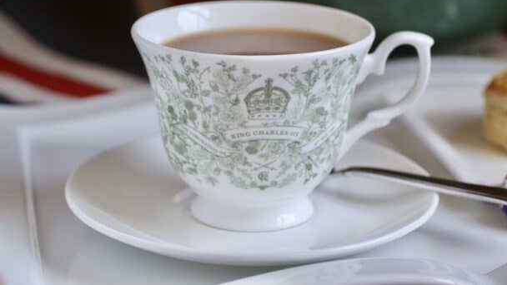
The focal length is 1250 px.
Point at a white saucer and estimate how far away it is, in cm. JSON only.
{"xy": [170, 227], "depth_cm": 48.0}
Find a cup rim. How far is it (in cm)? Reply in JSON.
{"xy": [254, 57], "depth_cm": 44.9}
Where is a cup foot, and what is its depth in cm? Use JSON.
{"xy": [252, 214], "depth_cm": 48.3}
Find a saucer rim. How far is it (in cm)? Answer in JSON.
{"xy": [244, 255], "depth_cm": 44.1}
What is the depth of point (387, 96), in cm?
63.0
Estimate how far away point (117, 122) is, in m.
0.61
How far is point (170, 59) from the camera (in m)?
0.46
